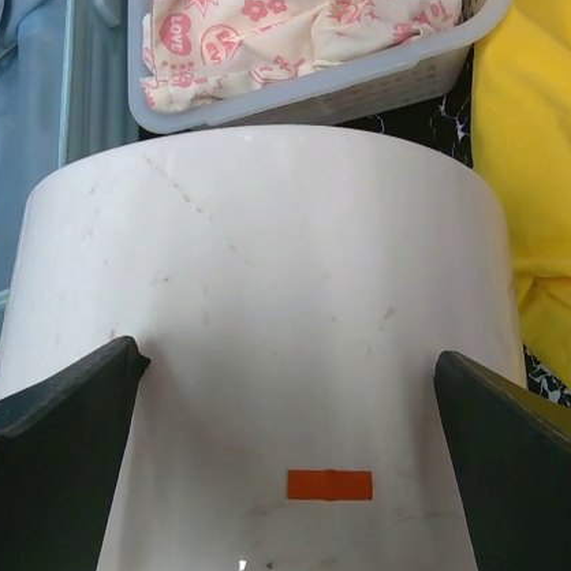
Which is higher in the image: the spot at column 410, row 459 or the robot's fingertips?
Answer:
the robot's fingertips
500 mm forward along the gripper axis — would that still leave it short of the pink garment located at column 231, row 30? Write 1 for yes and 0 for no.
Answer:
0
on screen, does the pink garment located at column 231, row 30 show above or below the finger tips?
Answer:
above
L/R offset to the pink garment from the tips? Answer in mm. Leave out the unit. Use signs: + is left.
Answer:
+40
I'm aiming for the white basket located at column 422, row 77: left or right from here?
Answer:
right
